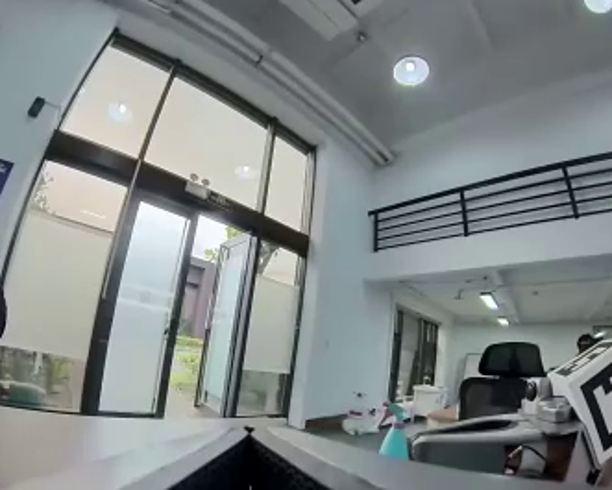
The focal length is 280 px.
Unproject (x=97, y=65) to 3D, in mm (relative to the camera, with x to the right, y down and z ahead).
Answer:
(-2177, -2129, 2375)

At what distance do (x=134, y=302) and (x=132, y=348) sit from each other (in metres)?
0.453

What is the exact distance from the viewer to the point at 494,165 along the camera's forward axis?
386.1cm

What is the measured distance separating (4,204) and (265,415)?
360.3 centimetres

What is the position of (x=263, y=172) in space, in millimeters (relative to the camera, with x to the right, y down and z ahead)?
(-562, -1001, 3818)

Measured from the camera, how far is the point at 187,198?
2.869 metres

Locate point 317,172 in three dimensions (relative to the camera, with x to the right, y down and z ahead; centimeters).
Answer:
(19.0, -115.4, 453.4)

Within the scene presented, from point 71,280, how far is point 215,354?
190.9 centimetres

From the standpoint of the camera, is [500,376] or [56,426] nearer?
[56,426]

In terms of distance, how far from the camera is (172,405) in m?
2.665

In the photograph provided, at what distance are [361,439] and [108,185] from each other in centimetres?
423.2

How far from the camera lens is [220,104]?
3.569 m

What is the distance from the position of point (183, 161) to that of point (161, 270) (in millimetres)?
1295

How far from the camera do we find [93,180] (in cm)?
222.1

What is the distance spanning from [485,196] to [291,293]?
10.077 feet

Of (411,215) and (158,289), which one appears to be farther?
(411,215)

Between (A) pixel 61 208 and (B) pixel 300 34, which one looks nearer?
(A) pixel 61 208

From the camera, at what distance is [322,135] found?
4.549 meters

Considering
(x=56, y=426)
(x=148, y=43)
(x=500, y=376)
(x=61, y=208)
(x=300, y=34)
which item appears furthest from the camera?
(x=300, y=34)

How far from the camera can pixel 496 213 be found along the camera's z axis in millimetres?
3663

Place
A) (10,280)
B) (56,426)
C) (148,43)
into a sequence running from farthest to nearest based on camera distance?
(148,43) → (10,280) → (56,426)

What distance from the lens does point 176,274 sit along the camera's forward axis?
266.7 cm

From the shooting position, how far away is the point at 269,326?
338.8 cm
